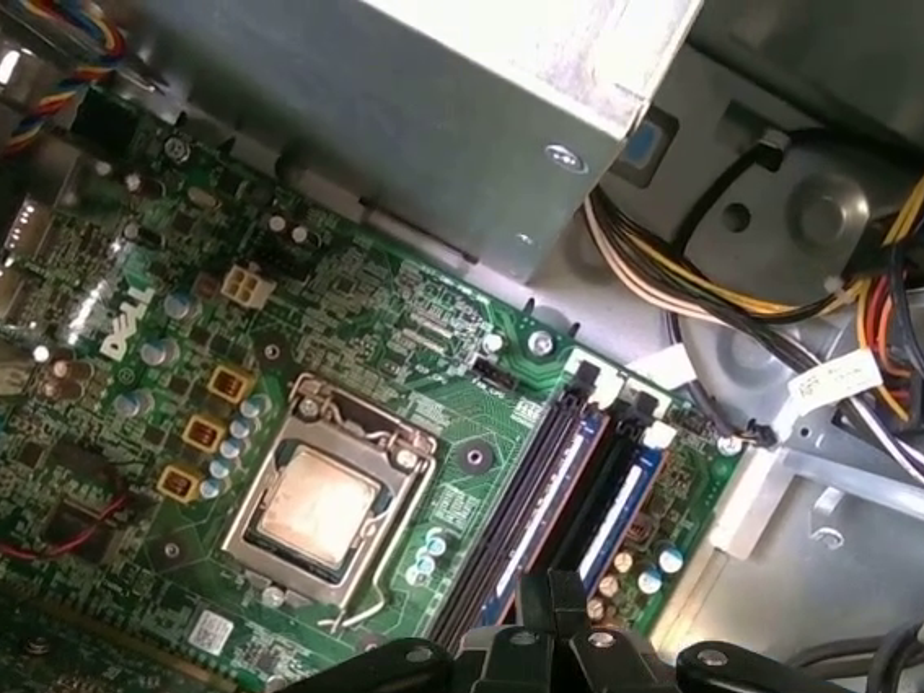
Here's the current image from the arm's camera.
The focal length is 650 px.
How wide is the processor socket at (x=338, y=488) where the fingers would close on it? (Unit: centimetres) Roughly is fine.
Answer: Roughly 5 centimetres.
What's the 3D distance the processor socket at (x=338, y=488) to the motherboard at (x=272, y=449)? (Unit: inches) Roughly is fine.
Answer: Roughly 1 inch.
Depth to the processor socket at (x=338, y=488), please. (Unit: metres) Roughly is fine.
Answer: Roughly 0.21 metres.
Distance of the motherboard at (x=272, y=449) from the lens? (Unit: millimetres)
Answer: Roughly 208 millimetres.
